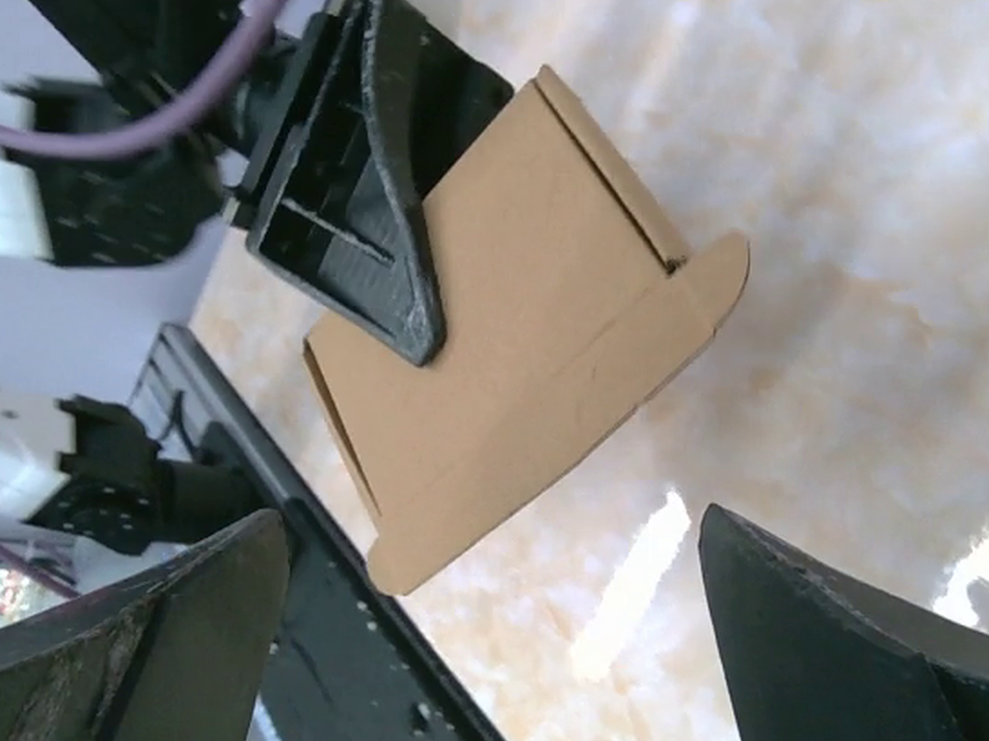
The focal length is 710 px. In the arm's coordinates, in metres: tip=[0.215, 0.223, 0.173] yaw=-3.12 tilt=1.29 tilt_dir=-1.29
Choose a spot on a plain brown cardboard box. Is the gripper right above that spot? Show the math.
Plain brown cardboard box: pixel (578, 303)
Spot straight below the gripper: (793, 585)
Gap right in the image ≈ -0.002 m
Gap up in the image ≈ 0.066 m
Image right, in the arm's axes = (cos(yaw), sin(yaw)) = (cos(-3.12), sin(-3.12)) = (-1.000, -0.022)
Image up, in the arm's axes = (-sin(yaw), cos(yaw)) = (0.022, -1.000)
Move = gap right · image right + gap up · image up = -0.002 · (-1.000, -0.022) + 0.066 · (0.022, -1.000) = (0.003, -0.066) m
Goal = tip + move = (0.215, 0.223) + (0.003, -0.066) = (0.218, 0.157) m
Distance to move = √(0.003² + (-0.066)²) = 0.066 m
Lined up (within 0.02 m)? 0.066 ≥ 0.02, so no
